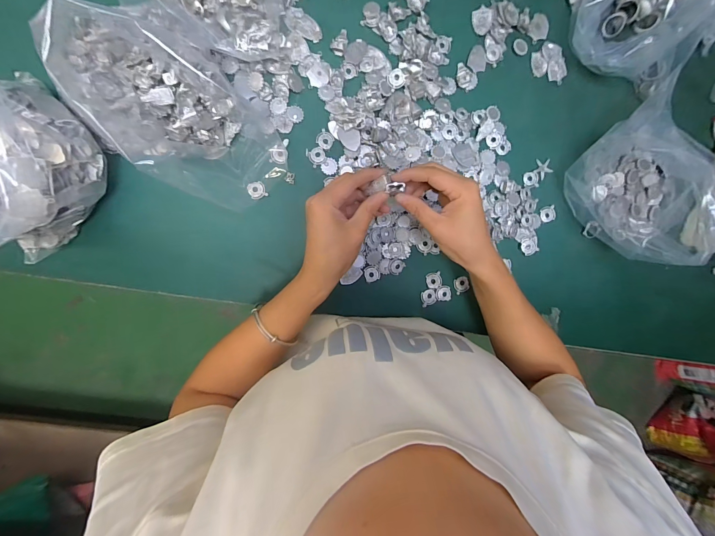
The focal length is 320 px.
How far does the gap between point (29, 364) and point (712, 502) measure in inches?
94.94

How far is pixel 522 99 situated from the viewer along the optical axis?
1.414 feet

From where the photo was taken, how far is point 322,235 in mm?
296

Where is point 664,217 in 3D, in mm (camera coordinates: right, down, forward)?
(430, -71, 447)

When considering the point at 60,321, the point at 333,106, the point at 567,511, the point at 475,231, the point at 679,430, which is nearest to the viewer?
the point at 567,511

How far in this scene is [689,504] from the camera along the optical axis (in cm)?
118.4

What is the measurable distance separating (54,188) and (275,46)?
27.7cm

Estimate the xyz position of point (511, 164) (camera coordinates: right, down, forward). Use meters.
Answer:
(0.211, -0.141, 0.436)

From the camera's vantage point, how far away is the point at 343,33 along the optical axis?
0.394 meters

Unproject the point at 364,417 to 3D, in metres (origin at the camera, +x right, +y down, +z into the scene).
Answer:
(0.005, 0.105, 0.223)

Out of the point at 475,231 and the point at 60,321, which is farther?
the point at 60,321

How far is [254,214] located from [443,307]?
0.279 m

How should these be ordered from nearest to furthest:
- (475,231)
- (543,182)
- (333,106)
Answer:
1. (475,231)
2. (333,106)
3. (543,182)

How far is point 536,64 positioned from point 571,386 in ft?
1.335

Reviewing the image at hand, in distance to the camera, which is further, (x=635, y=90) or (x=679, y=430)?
(x=679, y=430)

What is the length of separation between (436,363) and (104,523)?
25.6 centimetres

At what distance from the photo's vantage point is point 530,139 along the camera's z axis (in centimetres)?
43.5

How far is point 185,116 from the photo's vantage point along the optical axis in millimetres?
327

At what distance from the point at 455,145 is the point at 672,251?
0.274m

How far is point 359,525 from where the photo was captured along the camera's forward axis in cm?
17.0

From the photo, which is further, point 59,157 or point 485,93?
point 485,93

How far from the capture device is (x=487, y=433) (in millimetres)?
225

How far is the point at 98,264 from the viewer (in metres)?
0.385
